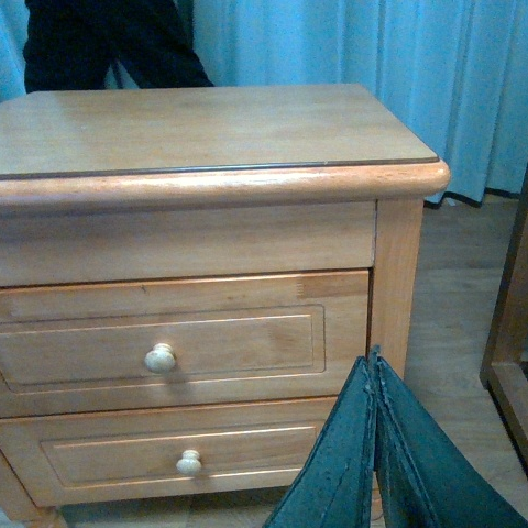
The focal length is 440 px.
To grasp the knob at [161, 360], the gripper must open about 2.6 cm.
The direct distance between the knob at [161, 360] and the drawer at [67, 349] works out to 8.5 cm.
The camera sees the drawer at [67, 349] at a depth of 38.2 cm.
